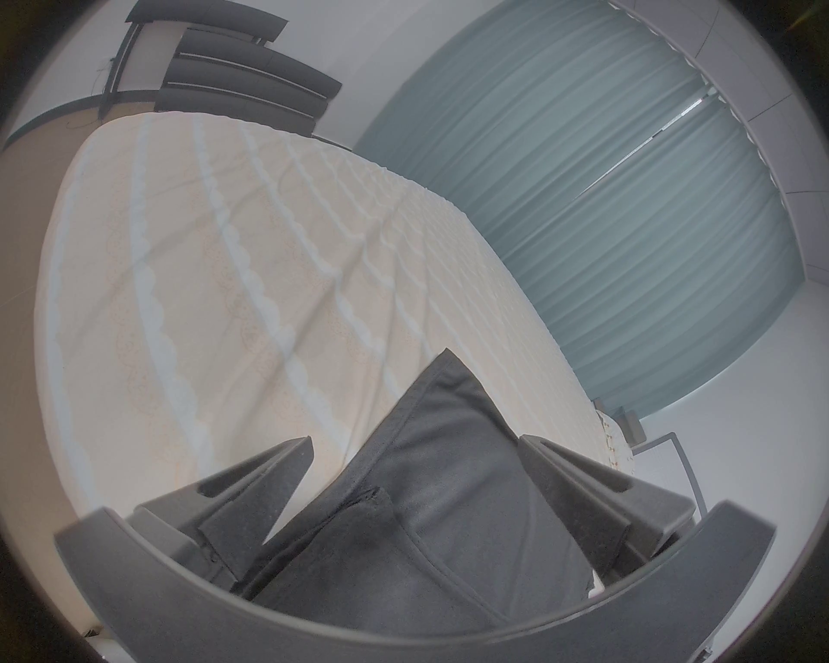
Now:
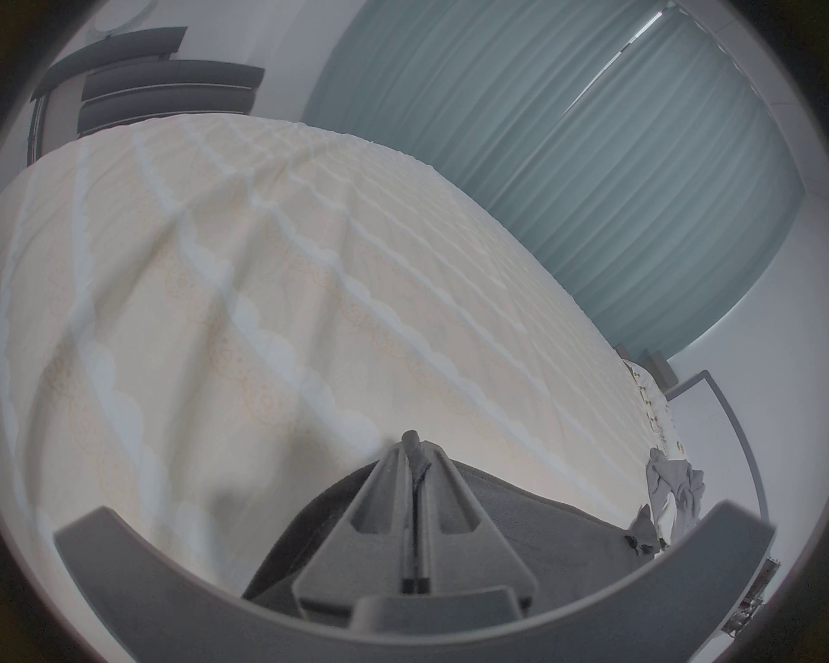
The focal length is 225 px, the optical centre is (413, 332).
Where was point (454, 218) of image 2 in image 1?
[477, 268]
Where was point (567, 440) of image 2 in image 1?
[525, 417]
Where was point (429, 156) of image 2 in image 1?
[463, 202]
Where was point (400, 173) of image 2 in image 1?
[445, 224]
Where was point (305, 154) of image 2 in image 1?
[395, 204]
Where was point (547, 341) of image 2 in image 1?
[524, 364]
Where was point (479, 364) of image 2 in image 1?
[481, 356]
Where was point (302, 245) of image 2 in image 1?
[410, 274]
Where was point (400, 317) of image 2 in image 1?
[450, 322]
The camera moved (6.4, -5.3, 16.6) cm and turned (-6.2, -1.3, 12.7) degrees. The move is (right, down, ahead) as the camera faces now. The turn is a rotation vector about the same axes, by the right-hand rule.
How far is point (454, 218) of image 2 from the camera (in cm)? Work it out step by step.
Match in image 1: (477, 268)
Lens distortion: too large to triangulate
Depth ≈ 45.7 cm
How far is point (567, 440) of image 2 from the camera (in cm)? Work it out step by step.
Match in image 1: (525, 417)
Lens distortion: too large to triangulate
Depth ≈ 19.8 cm
